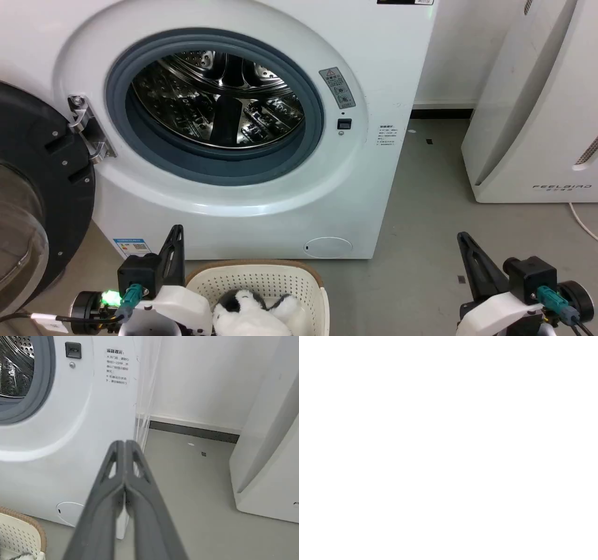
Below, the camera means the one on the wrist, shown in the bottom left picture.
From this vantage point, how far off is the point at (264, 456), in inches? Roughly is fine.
The point at (264, 456) sits about 24 in away.
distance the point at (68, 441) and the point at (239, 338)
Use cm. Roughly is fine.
They're about 64 cm apart.
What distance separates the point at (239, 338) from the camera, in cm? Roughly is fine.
75 cm.
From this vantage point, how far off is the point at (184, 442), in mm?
The camera is 965 mm from the point at (184, 442).
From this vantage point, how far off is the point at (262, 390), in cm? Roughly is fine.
About 65 cm from the camera.
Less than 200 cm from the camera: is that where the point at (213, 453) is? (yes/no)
Yes
